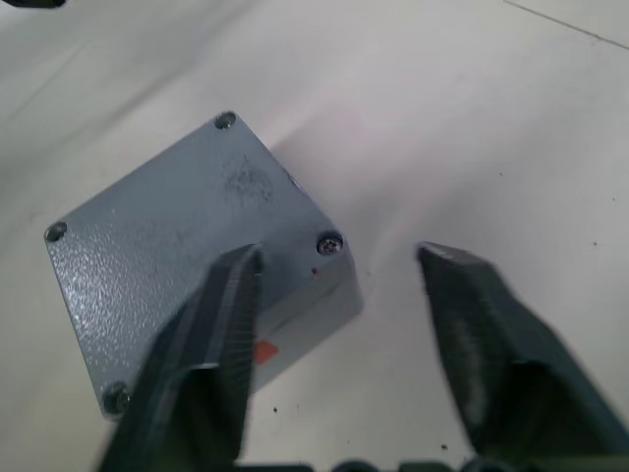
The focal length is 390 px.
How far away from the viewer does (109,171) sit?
0.724 ft

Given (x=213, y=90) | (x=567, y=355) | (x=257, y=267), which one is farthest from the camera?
(x=213, y=90)

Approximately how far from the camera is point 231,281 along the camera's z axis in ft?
0.247

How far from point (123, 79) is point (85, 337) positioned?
21.4 centimetres

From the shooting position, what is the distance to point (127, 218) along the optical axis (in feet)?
0.418

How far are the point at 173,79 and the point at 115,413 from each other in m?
0.214

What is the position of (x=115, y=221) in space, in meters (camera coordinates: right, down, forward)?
(-0.066, -0.005, 0.128)

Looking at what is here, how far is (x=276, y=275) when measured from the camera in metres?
0.107

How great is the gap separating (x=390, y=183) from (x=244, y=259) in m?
0.109

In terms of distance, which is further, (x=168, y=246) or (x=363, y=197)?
(x=363, y=197)

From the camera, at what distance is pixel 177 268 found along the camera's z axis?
114 mm

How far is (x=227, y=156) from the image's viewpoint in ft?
0.431

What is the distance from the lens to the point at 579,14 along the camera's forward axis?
20.4 centimetres

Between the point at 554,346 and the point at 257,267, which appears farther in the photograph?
the point at 257,267

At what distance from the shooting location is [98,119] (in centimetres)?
24.6

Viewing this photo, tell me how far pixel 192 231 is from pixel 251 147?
1.39 inches

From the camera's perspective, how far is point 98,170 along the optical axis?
223 mm

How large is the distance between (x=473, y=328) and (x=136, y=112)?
9.47 inches

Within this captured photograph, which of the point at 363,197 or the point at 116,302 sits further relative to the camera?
the point at 363,197

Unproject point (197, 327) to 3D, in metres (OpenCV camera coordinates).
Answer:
(-0.020, 0.016, 0.065)

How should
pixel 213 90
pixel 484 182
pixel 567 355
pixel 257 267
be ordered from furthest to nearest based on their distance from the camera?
pixel 213 90 → pixel 484 182 → pixel 257 267 → pixel 567 355

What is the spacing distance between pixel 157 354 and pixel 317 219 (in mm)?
62

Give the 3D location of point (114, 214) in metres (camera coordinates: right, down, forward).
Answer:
(-0.067, -0.007, 0.129)
